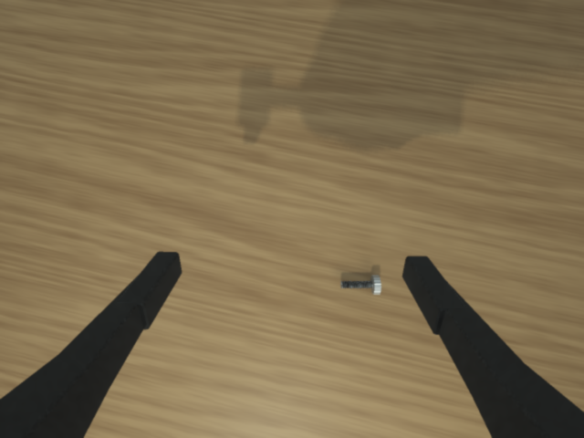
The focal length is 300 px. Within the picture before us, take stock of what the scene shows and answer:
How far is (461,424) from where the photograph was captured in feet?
0.695

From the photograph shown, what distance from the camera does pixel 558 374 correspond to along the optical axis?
215 mm

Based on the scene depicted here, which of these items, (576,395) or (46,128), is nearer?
(576,395)

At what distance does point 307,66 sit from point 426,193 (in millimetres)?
152

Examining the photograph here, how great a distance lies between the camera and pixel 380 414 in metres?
0.215

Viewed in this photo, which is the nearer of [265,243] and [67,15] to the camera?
[265,243]

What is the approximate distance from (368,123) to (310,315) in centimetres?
16.5

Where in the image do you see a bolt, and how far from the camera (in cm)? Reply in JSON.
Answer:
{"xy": [366, 284], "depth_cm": 22.3}

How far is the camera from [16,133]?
0.883 feet

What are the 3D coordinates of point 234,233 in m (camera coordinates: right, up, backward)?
(-0.046, -0.011, -0.244)

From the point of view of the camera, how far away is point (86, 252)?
246 millimetres

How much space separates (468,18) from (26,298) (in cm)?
44.6

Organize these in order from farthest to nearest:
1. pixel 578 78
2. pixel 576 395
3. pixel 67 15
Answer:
pixel 67 15
pixel 578 78
pixel 576 395

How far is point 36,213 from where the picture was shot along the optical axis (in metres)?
0.254

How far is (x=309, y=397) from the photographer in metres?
0.219

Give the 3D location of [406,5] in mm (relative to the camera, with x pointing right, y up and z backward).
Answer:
(105, 196, -277)

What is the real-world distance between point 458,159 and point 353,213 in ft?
0.322

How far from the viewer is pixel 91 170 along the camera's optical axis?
0.259 m
